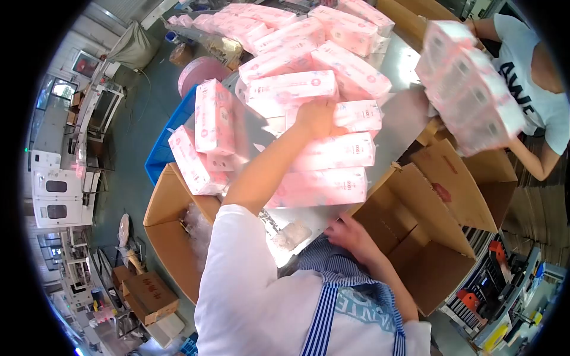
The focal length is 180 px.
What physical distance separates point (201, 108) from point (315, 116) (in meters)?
0.384

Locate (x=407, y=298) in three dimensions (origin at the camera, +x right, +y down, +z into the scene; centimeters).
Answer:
(23.4, 25.3, 29.8)

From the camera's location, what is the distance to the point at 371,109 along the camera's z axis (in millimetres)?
421

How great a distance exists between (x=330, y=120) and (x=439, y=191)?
566 mm

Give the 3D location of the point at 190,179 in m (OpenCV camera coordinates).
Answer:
(-0.340, -0.016, 0.484)

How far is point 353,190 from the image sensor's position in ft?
1.374

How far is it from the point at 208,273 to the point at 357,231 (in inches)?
12.01

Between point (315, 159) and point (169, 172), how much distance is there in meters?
0.531

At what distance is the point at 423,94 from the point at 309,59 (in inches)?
16.52

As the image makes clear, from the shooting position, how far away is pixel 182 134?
49.5 centimetres

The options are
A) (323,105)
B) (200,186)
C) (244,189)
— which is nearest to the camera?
(244,189)

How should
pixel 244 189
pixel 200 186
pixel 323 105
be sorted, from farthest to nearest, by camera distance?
pixel 200 186 → pixel 323 105 → pixel 244 189

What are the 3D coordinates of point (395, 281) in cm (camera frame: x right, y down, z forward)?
(20.4, 21.1, 32.1)

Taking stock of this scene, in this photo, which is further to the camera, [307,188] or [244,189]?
[307,188]

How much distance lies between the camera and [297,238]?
1.849 ft

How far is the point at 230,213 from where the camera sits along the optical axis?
0.257m

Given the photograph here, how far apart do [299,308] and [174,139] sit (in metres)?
0.620

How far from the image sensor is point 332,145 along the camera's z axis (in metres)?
0.430

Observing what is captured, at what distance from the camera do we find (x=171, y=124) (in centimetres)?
103.1

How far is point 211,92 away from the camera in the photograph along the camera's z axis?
1.600ft

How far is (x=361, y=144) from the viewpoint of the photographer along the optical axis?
0.423 meters

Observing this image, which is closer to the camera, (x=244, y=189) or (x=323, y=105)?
(x=244, y=189)
